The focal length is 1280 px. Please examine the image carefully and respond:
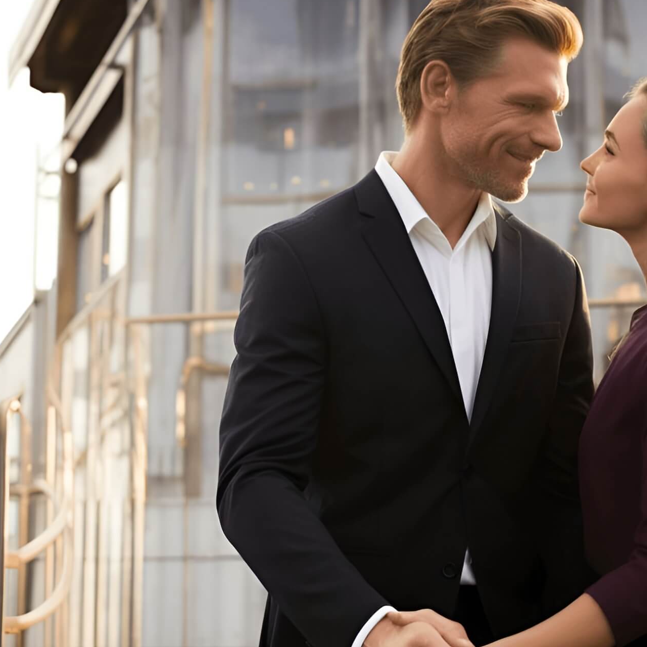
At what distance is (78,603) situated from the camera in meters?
6.49

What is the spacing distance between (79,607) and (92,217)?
17.0ft

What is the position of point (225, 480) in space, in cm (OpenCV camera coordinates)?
(-14, 22, 176)

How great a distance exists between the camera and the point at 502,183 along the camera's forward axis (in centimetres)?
191

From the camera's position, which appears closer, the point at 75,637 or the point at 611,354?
the point at 611,354

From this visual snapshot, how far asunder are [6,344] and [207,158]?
341 cm

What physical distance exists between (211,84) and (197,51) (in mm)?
262

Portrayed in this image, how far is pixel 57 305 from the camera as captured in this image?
1104 cm

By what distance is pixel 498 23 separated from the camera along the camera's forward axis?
6.21 feet

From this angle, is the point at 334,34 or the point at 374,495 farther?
the point at 334,34

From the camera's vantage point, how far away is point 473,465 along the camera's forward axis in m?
1.78

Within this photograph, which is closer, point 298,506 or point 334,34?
point 298,506

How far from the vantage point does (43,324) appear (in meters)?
11.0

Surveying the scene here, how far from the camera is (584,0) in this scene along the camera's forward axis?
26.0 feet

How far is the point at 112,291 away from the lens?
28.9 feet

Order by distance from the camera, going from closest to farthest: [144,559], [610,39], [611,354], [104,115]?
[611,354] → [144,559] → [610,39] → [104,115]

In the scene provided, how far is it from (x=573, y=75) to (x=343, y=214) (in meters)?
6.40

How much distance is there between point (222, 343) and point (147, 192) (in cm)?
199

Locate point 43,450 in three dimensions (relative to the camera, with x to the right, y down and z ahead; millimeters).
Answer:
(-2351, 1068, 10766)

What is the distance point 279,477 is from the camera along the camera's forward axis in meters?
1.69

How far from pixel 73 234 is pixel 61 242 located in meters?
0.19

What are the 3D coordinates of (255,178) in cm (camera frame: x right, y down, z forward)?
(-43, -91, 818)

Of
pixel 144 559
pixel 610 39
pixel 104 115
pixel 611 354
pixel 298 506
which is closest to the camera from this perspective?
pixel 298 506
